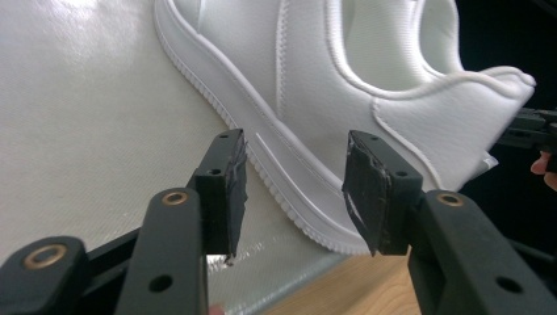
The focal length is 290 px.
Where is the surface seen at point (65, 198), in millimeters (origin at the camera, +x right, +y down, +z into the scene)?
(-215, 41, 285)

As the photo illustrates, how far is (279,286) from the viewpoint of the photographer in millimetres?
329

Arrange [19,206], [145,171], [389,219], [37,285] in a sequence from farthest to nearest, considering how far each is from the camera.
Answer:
[145,171]
[19,206]
[389,219]
[37,285]

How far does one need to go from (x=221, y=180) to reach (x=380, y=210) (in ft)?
0.156

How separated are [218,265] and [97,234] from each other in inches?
4.92

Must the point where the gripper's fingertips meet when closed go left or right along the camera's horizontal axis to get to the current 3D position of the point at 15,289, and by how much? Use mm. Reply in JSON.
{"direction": "left", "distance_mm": 51}

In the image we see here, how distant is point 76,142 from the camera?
0.327 meters

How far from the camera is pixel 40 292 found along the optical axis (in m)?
0.050

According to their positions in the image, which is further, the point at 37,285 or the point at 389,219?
the point at 389,219

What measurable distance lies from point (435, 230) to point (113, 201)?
322mm

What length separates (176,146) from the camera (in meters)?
0.383

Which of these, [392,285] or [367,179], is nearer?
[367,179]

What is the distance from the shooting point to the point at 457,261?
5.6cm

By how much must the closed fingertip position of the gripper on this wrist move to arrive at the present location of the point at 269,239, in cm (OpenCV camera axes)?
(-1.6, 10.9, 25.6)

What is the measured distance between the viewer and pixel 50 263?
5.6 cm

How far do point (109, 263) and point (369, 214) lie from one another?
74 millimetres

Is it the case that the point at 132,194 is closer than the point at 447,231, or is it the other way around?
the point at 447,231

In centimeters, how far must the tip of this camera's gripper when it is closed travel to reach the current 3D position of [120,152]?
30.7

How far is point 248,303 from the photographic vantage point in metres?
0.302

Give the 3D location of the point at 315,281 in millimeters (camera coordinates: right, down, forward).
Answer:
(47, 156, 359)

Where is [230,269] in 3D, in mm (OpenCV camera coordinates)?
(-53, 125, 316)

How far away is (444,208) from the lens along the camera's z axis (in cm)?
7.1

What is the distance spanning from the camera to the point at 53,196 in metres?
0.282

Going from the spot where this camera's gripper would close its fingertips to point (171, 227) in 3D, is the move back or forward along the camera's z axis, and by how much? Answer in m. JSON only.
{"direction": "back", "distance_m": 0.043}

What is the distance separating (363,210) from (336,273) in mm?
318

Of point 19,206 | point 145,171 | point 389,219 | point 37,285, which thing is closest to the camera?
point 37,285
